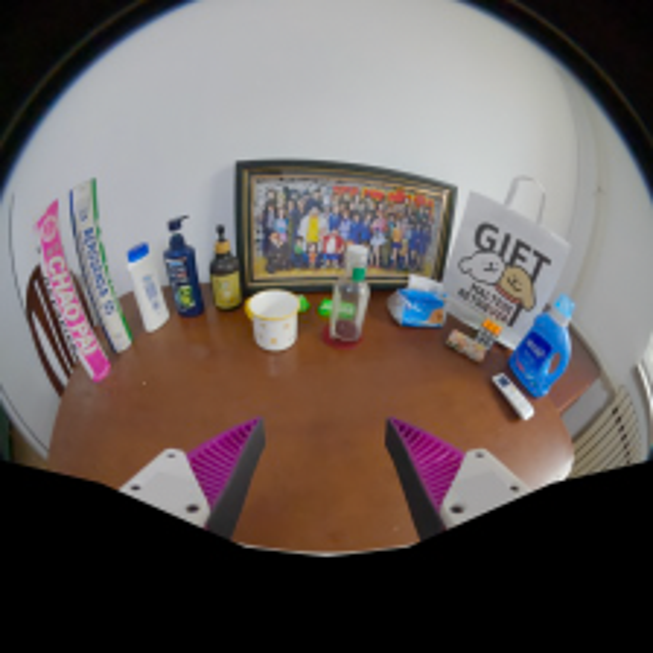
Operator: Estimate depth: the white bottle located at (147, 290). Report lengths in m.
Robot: ~0.445 m
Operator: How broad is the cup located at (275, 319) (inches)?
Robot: ~3.2 in
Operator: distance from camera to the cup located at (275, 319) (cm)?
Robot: ~44.0 cm
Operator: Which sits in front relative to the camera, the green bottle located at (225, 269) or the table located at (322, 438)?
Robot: the table
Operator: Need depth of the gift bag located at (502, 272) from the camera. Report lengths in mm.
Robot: ~514 mm
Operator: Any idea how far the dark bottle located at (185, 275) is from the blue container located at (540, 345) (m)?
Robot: ~0.804 m
